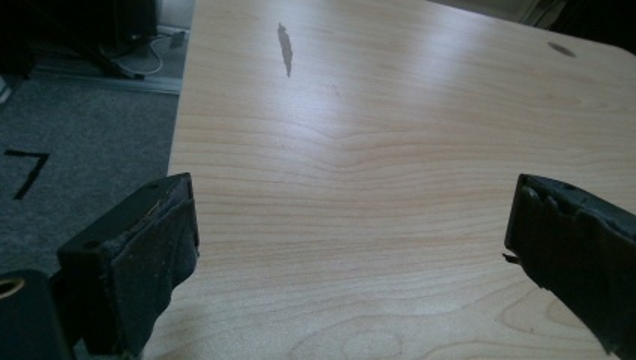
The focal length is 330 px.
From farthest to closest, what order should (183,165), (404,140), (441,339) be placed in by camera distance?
(404,140) > (183,165) > (441,339)

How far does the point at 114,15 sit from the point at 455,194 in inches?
48.84

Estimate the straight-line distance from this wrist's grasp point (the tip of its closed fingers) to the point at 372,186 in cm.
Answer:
7.3

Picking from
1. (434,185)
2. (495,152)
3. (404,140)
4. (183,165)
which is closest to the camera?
(183,165)

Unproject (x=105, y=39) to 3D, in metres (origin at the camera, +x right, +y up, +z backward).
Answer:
(-0.716, 0.474, -1.087)

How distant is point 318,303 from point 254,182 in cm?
6.6

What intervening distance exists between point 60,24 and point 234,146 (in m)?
1.14

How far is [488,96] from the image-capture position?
1.017ft

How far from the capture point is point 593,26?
44.23 inches

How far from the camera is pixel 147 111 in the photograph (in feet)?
3.52

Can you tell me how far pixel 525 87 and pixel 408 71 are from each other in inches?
6.10

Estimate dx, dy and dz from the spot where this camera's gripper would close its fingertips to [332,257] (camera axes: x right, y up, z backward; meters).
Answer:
(-0.004, -0.032, -0.033)

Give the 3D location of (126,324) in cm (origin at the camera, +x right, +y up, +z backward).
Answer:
(-3.7, -2.8, -6.2)

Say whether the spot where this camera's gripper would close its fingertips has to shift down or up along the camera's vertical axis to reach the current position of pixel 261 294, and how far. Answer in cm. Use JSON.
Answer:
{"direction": "down", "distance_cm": 4.2}

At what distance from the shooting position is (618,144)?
31.8 cm

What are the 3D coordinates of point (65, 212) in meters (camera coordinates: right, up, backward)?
(-0.604, -0.076, -0.771)

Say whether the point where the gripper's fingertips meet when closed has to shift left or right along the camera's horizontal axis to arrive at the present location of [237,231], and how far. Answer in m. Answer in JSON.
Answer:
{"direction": "left", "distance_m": 0.044}

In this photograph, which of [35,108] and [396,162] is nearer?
[396,162]

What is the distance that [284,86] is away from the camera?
0.744 feet

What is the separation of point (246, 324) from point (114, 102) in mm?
1179

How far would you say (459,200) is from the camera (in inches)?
7.65

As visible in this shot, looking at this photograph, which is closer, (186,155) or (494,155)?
(186,155)

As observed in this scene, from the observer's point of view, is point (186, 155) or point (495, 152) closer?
point (186, 155)

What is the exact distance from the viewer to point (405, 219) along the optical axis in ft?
0.56

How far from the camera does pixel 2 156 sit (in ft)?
2.70

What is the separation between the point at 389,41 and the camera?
1.113 feet

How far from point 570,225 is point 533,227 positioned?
0.01m
